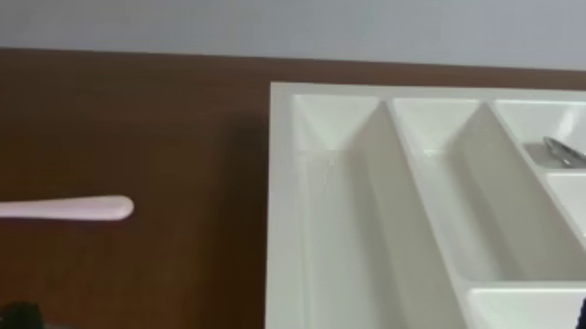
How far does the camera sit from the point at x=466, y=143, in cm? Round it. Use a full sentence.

From the lens, the point at x=466, y=143 is about 45 cm away.

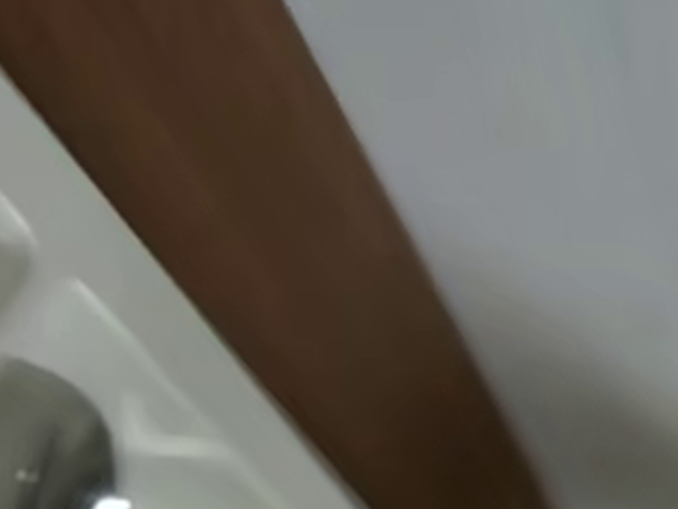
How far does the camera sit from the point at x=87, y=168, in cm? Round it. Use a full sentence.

From the lens, the point at x=87, y=168 is about 30 cm away.

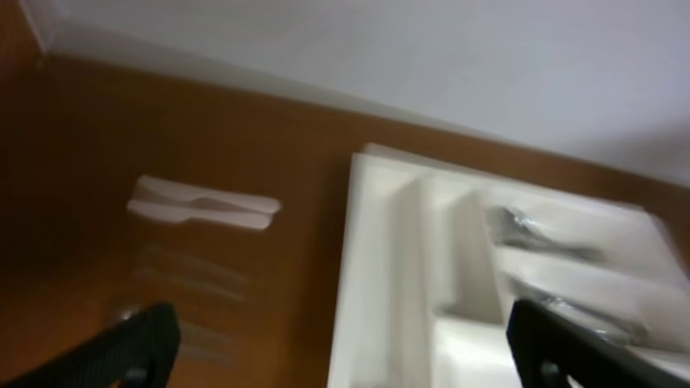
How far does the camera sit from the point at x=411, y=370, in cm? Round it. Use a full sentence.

From the lens, the point at x=411, y=370 is about 35 cm away.

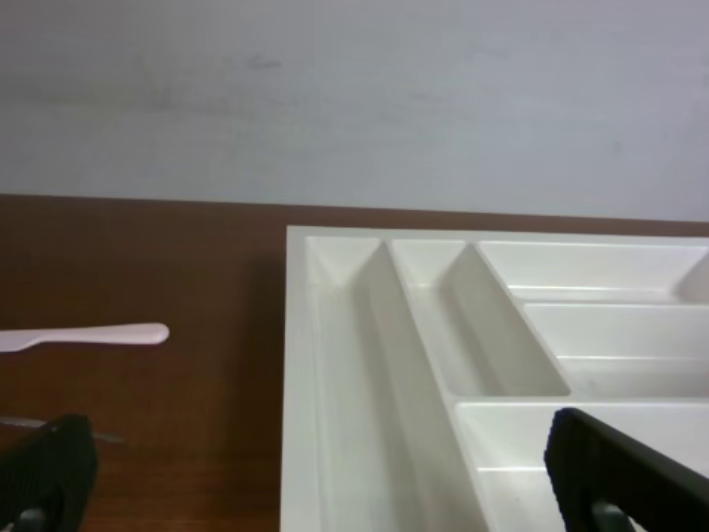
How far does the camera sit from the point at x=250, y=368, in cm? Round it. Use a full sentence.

From the lens, the point at x=250, y=368 is about 35 cm away.

